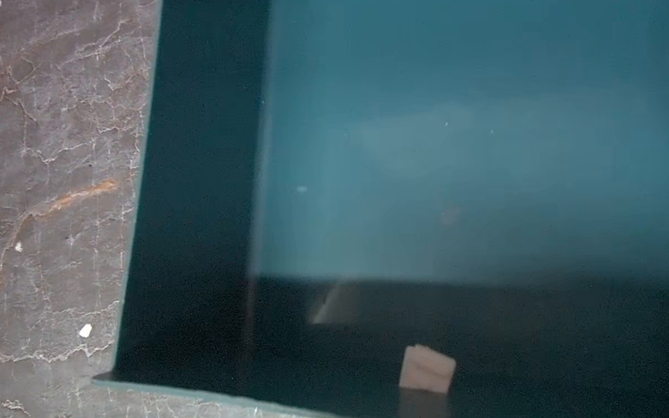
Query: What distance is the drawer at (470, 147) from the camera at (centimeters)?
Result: 14.7 centimetres.
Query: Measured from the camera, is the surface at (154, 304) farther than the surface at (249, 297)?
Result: No.
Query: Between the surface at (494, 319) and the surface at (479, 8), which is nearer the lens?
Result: The surface at (494, 319).
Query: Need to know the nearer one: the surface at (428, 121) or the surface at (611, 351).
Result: The surface at (611, 351).
